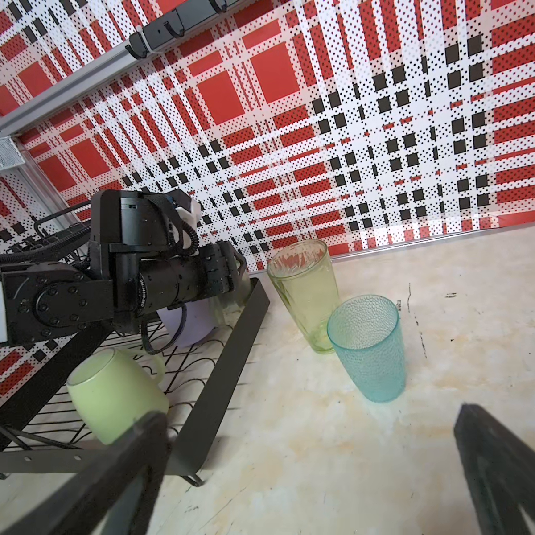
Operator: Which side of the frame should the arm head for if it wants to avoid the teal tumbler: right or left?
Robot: left
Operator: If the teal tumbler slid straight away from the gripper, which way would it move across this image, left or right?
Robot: right
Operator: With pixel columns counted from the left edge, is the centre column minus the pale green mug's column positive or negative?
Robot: positive
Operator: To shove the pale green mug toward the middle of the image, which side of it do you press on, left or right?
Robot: left
